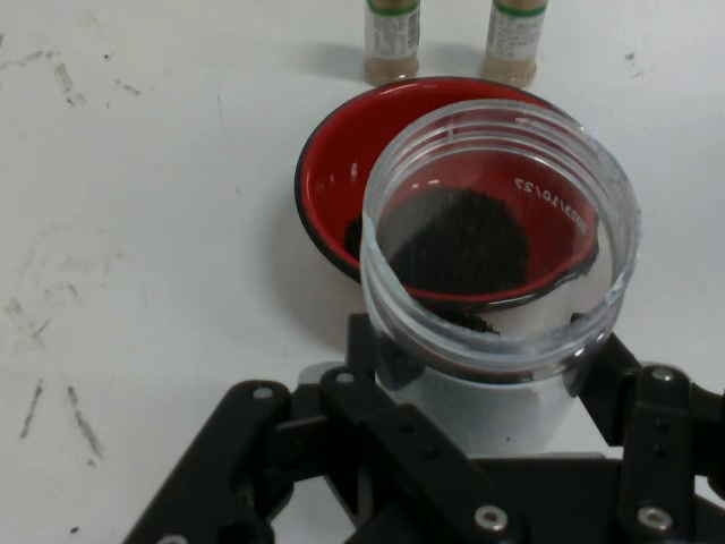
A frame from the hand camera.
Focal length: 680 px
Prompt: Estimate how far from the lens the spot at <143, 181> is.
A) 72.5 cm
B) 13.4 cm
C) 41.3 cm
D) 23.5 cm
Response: C)

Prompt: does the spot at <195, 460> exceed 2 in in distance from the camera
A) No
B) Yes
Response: B)

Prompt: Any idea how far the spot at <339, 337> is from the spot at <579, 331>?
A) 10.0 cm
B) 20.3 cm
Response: B)

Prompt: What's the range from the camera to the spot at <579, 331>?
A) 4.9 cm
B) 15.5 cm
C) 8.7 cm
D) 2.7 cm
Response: B)

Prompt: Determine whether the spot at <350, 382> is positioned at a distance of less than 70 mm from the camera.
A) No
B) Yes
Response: A)

